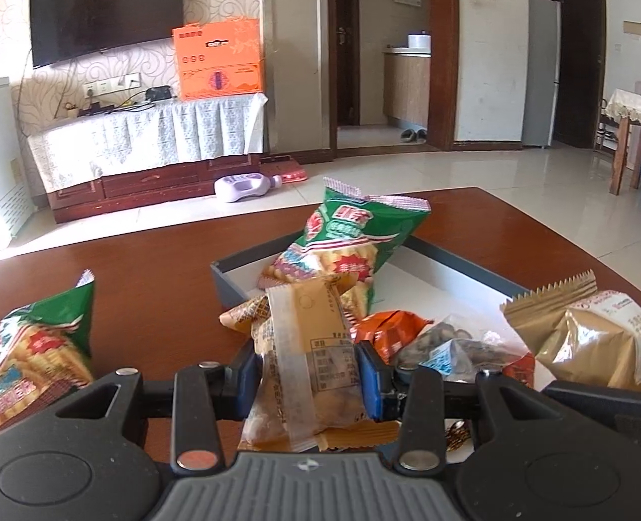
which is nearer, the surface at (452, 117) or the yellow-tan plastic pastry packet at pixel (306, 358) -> The yellow-tan plastic pastry packet at pixel (306, 358).
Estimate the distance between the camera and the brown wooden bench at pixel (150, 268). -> 0.39 m.
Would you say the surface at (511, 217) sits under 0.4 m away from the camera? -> No.
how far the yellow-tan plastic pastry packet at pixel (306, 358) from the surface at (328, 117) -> 2.37 m.
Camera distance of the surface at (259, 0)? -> 1.80 m.
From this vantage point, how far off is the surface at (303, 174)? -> 2.05 m.
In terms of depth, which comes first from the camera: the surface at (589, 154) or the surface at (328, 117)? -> The surface at (328, 117).
